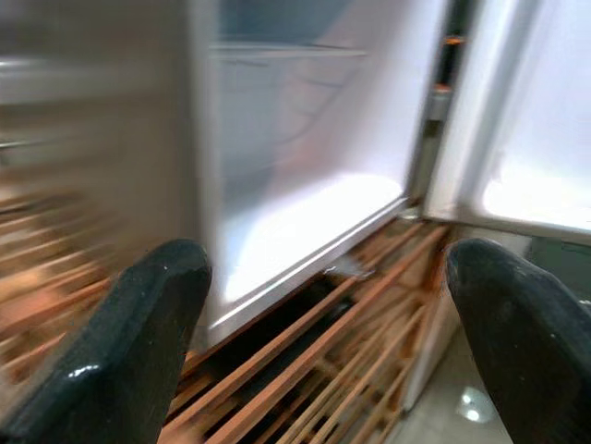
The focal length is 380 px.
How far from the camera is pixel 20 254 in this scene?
37.4 centimetres

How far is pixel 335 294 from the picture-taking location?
0.38 m

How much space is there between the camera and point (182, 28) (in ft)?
0.55

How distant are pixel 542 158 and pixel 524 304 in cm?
46.0

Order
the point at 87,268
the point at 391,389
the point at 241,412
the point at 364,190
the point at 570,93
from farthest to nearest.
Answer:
the point at 391,389 → the point at 364,190 → the point at 570,93 → the point at 87,268 → the point at 241,412

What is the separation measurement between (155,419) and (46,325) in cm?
29.2

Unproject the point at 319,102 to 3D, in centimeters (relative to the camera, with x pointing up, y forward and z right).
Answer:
(17.5, 55.1, 3.1)

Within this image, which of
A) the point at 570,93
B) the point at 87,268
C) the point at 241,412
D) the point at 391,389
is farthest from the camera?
the point at 391,389

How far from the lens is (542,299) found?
0.07m

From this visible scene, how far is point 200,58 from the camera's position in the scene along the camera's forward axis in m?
0.18

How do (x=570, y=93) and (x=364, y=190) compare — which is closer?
(x=570, y=93)

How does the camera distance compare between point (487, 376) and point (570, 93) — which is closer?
point (487, 376)

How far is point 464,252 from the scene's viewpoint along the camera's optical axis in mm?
94

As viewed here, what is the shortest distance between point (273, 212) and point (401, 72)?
24.2 centimetres

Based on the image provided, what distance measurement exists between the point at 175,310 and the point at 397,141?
1.563 ft

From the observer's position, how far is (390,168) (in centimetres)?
52.7

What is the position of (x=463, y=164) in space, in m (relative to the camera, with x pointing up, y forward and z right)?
(0.073, 0.476, 0.208)

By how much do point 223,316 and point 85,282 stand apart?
155mm

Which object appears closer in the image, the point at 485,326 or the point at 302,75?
the point at 485,326

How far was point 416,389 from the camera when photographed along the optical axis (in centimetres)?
85.5

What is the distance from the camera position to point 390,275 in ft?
1.48

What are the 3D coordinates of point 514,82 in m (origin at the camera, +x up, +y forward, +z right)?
(0.151, 0.408, 0.236)
